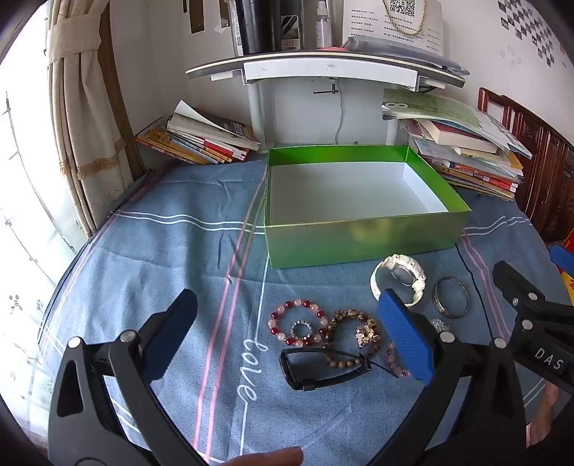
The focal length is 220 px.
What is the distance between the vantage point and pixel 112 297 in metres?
0.238

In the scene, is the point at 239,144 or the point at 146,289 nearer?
the point at 146,289

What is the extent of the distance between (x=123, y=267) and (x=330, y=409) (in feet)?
1.127

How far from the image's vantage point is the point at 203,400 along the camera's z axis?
5.93 inches

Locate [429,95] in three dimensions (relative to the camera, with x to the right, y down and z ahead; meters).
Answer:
(0.319, -0.296, 0.351)

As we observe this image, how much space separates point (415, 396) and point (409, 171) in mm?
382

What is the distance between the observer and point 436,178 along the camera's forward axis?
29.4 cm

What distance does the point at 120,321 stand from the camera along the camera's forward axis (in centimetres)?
21.1

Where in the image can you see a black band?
(319, 369)

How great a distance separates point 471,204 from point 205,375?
515 mm

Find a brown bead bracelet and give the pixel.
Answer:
(344,319)

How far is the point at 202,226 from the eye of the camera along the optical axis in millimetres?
340

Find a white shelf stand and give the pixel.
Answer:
(323,70)

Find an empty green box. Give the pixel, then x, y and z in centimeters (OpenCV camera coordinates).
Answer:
(359, 240), at (8.2, 1.5, 23.9)

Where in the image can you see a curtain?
[83,108]

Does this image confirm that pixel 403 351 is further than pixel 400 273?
No

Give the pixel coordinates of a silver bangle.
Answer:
(451, 298)

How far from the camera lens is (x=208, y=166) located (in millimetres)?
479

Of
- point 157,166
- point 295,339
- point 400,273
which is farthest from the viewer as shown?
point 157,166

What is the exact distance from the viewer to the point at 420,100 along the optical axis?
0.323 meters

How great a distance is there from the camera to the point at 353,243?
24.2cm

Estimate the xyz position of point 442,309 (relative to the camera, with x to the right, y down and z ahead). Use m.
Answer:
(0.181, 0.095, 0.197)

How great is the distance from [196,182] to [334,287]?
360 mm
